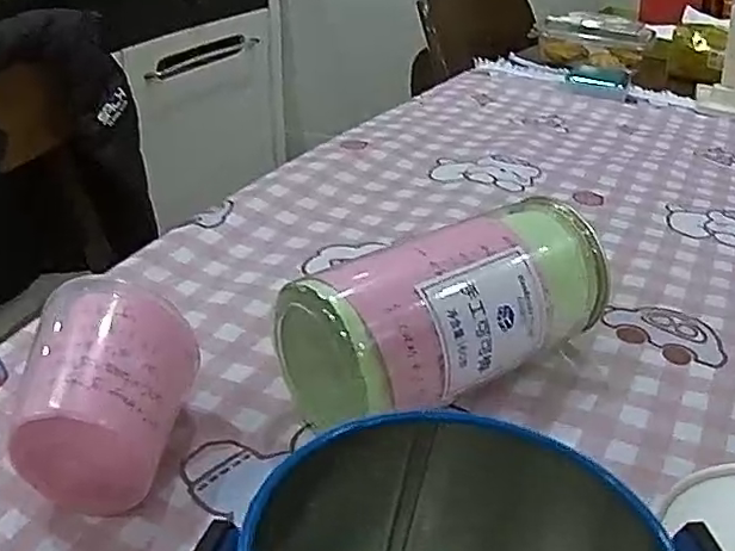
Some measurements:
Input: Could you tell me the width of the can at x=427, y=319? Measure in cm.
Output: 6.2
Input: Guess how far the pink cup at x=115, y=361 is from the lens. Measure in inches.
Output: 9.3
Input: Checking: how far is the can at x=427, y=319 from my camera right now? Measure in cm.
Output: 26.2
